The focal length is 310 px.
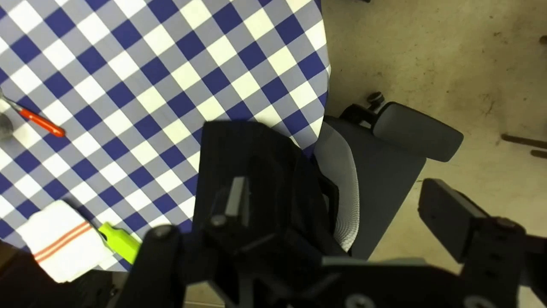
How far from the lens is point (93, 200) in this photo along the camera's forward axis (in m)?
0.721

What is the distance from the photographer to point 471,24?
1387 mm

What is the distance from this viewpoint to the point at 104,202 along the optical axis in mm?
724

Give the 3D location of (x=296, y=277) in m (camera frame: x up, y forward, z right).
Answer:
(-0.032, 0.082, 0.006)

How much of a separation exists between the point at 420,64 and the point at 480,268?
5.047 feet

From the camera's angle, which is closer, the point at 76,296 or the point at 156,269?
the point at 156,269

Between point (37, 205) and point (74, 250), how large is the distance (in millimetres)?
134

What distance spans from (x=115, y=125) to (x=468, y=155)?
1654 millimetres

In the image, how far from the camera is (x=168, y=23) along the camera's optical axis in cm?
59.5

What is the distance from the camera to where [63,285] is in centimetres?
144.6

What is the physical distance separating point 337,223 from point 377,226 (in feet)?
2.546

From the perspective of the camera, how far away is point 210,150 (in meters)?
0.678

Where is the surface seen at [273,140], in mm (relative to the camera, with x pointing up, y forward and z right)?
(28, 614, -1)

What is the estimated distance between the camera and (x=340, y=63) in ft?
4.634

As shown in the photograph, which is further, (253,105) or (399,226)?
(399,226)

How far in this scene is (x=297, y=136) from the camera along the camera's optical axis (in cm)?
68.1

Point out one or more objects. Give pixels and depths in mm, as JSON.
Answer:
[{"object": "shirt", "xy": [252, 158], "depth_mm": 668}]

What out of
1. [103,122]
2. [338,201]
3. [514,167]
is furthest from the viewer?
[514,167]
